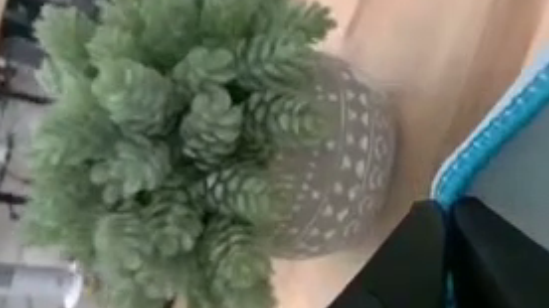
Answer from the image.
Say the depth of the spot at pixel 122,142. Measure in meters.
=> About 0.228 m.
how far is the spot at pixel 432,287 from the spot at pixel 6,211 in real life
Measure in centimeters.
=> About 412.7 cm.
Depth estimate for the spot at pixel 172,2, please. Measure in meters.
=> About 0.240 m.
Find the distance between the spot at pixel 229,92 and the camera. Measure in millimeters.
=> About 231 mm.
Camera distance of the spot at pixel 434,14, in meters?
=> About 0.282 m.
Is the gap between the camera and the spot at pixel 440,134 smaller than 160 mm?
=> No.
